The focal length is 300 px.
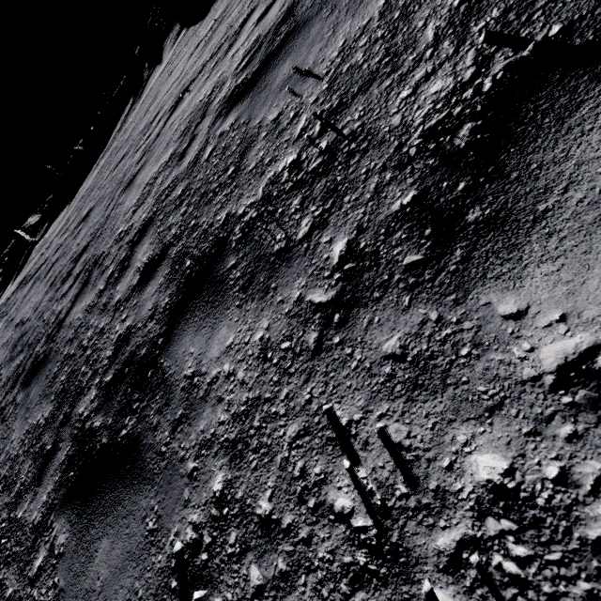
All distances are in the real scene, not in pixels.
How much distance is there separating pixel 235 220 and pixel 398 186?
1413mm

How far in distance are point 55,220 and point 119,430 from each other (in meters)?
47.2

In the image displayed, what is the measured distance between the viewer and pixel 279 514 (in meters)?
1.22

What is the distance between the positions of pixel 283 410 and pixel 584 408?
1050mm

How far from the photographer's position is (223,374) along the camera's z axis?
1807 mm

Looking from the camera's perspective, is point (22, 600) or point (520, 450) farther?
point (22, 600)

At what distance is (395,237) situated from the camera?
133 cm

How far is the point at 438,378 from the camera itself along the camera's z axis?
101 cm

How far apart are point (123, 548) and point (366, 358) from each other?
1.95 metres

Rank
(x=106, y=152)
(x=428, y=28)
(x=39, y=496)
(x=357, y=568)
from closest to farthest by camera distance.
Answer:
(x=357, y=568), (x=428, y=28), (x=39, y=496), (x=106, y=152)

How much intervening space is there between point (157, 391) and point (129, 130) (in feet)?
46.3

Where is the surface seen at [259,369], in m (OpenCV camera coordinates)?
(-0.22, 0.37, 1.61)

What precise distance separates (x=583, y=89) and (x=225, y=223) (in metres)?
2.18

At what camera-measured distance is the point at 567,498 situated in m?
0.72

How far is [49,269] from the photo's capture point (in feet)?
32.3

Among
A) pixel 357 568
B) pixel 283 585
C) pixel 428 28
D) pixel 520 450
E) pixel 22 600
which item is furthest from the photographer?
pixel 22 600

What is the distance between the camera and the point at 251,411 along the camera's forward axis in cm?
154

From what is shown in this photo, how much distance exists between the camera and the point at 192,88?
19.2 feet

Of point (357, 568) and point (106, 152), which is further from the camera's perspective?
point (106, 152)

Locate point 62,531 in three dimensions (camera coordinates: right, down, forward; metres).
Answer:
(-1.92, 1.86, 2.42)

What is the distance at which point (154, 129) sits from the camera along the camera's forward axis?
7207 millimetres

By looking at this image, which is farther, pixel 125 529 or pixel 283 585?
pixel 125 529

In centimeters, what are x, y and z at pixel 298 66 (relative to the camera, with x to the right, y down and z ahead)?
(-2, -209, 268)
